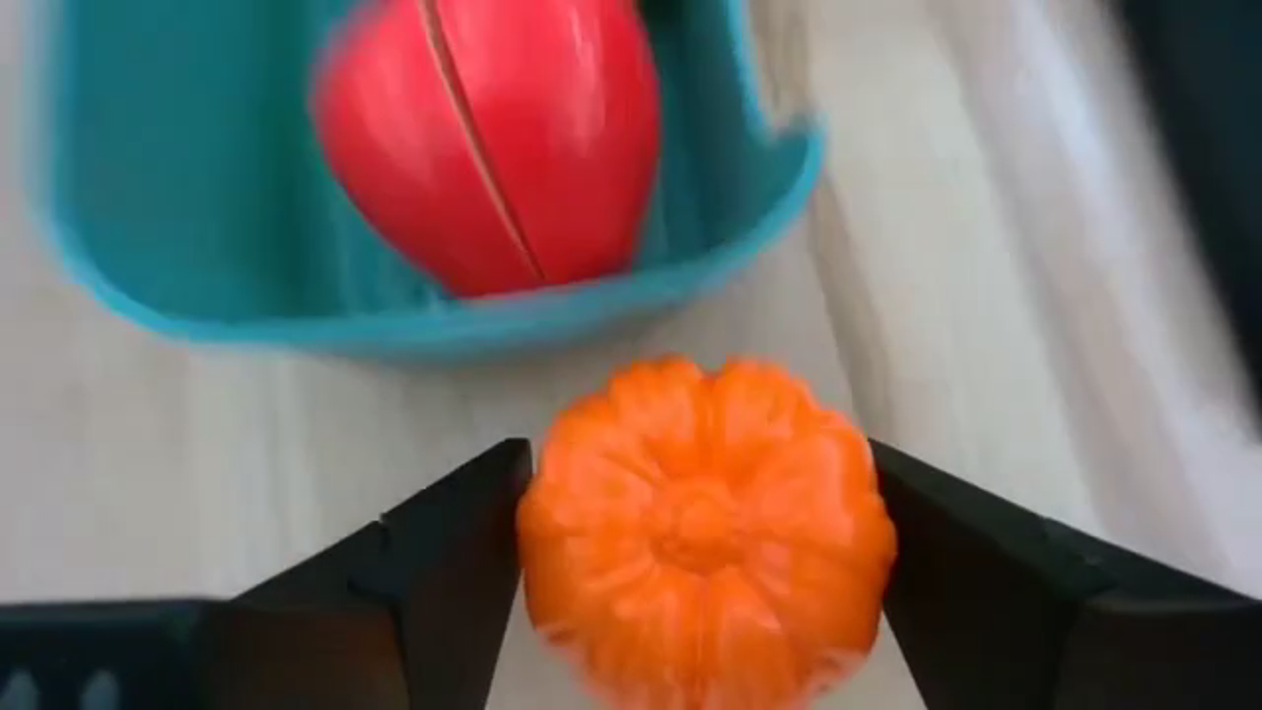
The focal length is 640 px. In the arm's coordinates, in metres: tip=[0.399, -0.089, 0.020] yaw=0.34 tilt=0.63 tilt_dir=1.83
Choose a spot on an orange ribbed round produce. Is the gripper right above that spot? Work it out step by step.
Orange ribbed round produce: at (702, 523)
Spot straight below the gripper: (695, 472)
Gap right in the image ~ -0.004 m
Gap up in the image ~ -0.009 m
Image right, in the arm's axes = (cos(yaw), sin(yaw)) = (cos(0.34), sin(0.34)) = (0.943, 0.333)
Image up, in the arm's axes = (-sin(yaw), cos(yaw)) = (-0.333, 0.943)
Move = gap right * image right + gap up * image up = -0.004 * (0.943, 0.333) + (-0.009) * (-0.333, 0.943) = (-0.001, -0.010) m
Goal = tip + move = (0.399, -0.089) + (-0.001, -0.010) = (0.398, -0.099) m
Distance to move = sqrt((-0.001)**2 + (-0.010)**2) = 0.010 m
Lined up (within 0.02 m)? 0.010 < 0.02, so yes
